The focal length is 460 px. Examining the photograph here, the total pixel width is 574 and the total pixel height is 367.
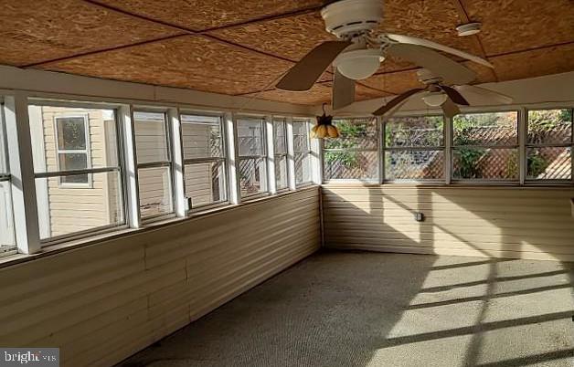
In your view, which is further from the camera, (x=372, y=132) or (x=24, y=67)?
(x=372, y=132)

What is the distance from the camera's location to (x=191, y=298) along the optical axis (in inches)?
168

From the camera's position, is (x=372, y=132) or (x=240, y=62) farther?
(x=372, y=132)

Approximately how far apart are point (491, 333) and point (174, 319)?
266 centimetres

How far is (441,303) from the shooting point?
4.47 metres

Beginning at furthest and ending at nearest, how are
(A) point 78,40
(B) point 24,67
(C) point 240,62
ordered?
(C) point 240,62 → (B) point 24,67 → (A) point 78,40

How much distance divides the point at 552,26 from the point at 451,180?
11.5 ft

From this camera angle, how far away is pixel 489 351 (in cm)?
343

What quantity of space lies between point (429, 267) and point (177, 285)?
10.6 ft

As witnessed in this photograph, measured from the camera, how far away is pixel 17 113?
2.88 meters

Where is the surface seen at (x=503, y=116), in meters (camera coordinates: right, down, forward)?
(2.85, -0.88, 6.07)

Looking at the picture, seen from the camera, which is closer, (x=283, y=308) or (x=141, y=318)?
(x=141, y=318)

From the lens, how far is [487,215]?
6.12 m

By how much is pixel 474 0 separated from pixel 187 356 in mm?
3077

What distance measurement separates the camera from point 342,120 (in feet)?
23.0

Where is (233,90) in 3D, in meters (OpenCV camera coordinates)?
(-0.54, -0.94, 4.66)

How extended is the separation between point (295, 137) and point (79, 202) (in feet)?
12.4

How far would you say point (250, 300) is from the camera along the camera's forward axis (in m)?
4.77

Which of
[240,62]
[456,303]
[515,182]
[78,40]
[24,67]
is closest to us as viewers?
[78,40]

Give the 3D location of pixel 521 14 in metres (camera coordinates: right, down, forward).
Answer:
(1.37, -0.99, 2.70)

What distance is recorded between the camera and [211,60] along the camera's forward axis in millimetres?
3262

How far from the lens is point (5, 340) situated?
2.71 metres

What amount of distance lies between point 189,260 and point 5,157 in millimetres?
1821
